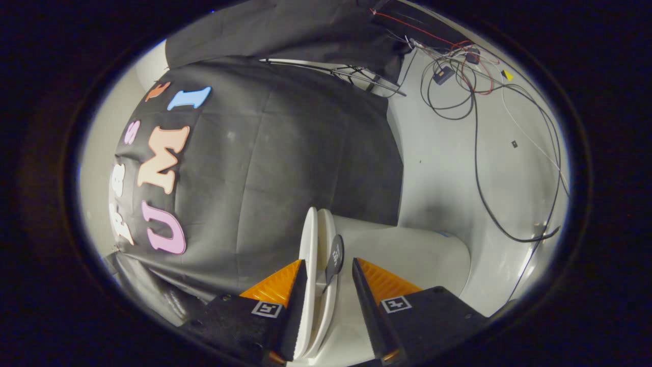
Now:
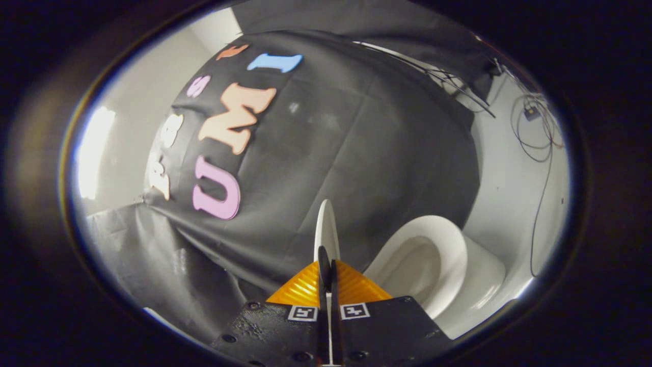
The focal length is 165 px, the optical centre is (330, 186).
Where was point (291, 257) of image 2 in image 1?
[244, 277]
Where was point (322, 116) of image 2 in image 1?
[229, 143]
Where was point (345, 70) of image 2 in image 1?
[244, 93]
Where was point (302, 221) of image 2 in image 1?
[236, 242]
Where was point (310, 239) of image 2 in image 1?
[249, 257]
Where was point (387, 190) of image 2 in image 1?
[299, 198]
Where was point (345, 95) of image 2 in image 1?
[244, 118]
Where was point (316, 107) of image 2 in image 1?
[222, 136]
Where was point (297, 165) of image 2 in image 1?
[217, 192]
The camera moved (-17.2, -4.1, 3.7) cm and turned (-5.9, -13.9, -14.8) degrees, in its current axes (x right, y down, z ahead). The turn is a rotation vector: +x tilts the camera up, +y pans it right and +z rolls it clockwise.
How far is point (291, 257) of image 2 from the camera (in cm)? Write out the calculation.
Same point in image 1: (244, 277)
Lens distortion: too large to triangulate
Estimated depth ≈ 63.1 cm
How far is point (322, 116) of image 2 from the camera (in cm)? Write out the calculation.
Same point in image 1: (229, 143)
Lens distortion: too large to triangulate
Estimated depth ≈ 55.0 cm
